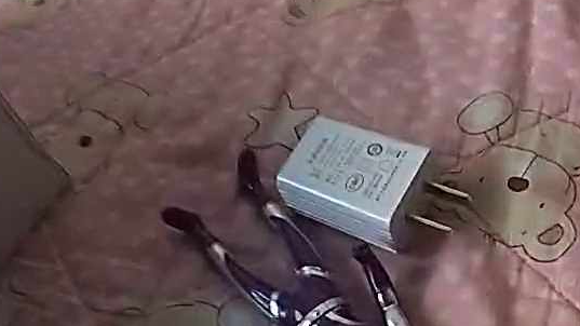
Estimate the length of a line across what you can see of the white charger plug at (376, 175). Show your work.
Real size ~ 3.3 cm
Opposite edges: (352, 235), (393, 137)
Size in pixels = sqrt((393 - 352)**2 + (235 - 137)**2) = 106 px
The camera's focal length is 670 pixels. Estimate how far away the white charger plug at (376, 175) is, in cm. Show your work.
Depth = focal length * real size / size in pixels = 670 * 3.3 / 106 = 20.9 cm
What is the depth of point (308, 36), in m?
0.266
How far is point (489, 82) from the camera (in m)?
0.231
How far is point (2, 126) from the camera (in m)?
0.217
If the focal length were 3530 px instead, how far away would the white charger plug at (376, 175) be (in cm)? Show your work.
Depth = focal length * real size / size in pixels = 3530 * 3.3 / 106 = 109.9 cm
